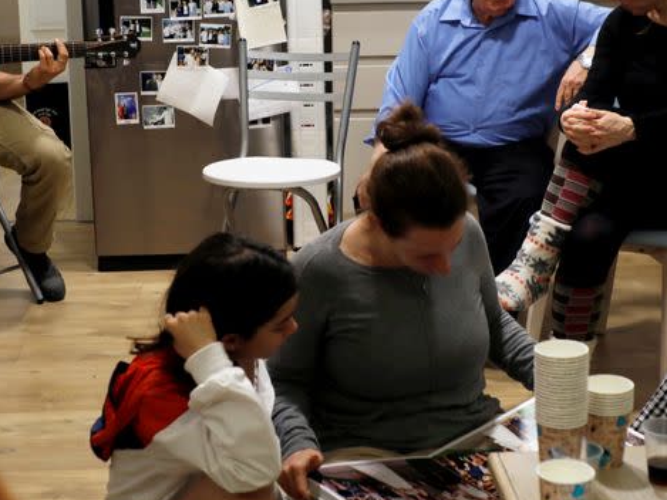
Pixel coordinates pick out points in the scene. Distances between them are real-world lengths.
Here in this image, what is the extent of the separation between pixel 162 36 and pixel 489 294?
2.47 meters

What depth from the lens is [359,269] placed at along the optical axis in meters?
2.16

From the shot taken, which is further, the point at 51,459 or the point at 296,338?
the point at 51,459

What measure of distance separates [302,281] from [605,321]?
1.93 metres

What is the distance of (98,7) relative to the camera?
176 inches

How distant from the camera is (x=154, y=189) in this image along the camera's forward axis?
4611mm

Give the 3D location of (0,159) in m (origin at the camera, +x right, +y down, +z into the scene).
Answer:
(-1.03, -0.28, 4.24)

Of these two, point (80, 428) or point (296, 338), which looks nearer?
point (296, 338)

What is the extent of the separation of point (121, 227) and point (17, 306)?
0.51 meters

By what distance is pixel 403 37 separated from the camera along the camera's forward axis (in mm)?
4583

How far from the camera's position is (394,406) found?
86.5 inches

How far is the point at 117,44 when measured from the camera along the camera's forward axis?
436 centimetres

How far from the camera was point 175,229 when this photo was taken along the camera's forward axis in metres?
4.64

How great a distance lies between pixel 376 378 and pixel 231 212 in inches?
77.9

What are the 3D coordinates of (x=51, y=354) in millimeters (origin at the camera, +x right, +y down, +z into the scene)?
(-784, 291, 3832)

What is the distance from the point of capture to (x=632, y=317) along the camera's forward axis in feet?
13.3

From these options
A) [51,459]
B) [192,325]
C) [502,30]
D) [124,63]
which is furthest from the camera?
[124,63]

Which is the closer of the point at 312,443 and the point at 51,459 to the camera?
the point at 312,443

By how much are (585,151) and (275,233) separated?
1.72 metres

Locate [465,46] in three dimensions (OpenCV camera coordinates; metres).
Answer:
(0.36, -0.55, 3.70)

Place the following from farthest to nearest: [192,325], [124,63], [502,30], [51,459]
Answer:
1. [124,63]
2. [502,30]
3. [51,459]
4. [192,325]

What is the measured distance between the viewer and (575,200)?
324 cm

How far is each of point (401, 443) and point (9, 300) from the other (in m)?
2.41
